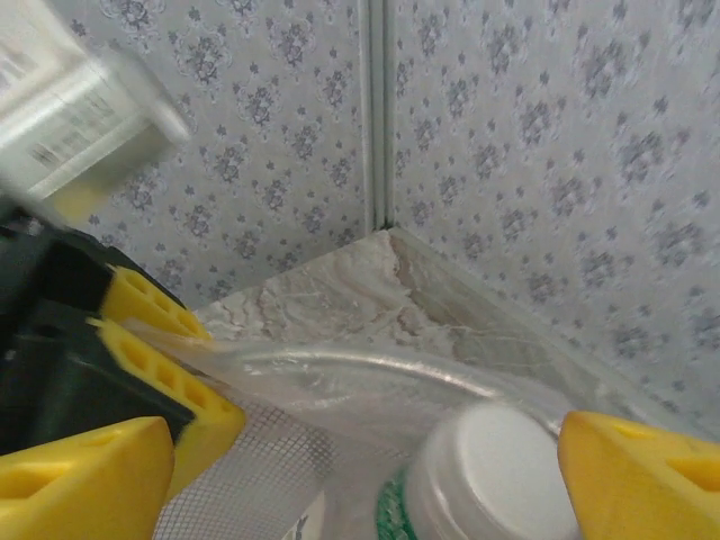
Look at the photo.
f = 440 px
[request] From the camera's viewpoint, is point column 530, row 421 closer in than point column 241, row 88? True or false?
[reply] True
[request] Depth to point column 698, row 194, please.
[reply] 37.1 centimeters
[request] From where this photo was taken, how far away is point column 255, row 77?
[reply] 54.8 centimeters
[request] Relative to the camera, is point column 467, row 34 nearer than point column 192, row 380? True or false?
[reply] False
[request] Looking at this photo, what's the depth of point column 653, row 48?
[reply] 35.9 centimeters
